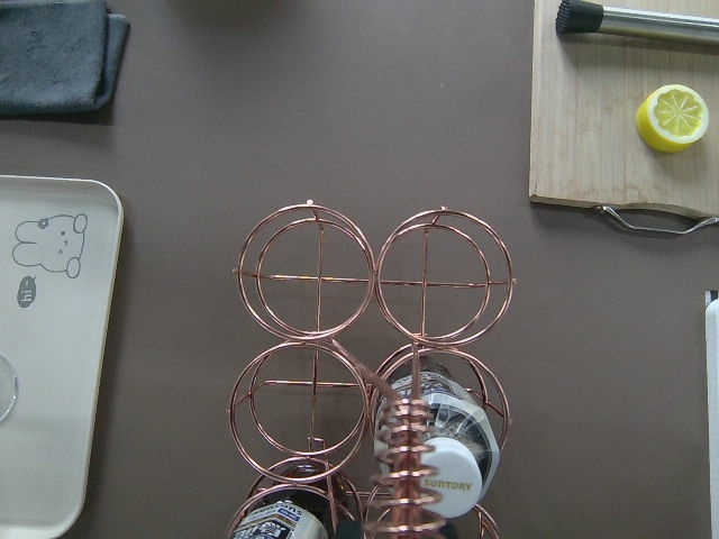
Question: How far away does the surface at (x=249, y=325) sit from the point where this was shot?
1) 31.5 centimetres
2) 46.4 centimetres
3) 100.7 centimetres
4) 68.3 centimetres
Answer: 2

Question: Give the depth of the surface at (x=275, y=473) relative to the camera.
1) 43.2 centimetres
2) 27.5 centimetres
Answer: 1

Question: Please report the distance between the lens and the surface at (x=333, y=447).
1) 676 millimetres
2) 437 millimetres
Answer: 2

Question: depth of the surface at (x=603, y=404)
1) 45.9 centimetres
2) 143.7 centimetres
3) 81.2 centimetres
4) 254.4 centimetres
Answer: 1

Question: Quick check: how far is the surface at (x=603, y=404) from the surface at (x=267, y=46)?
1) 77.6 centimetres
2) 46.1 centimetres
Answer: 2

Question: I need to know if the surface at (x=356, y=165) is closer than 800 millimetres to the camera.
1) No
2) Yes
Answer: 2

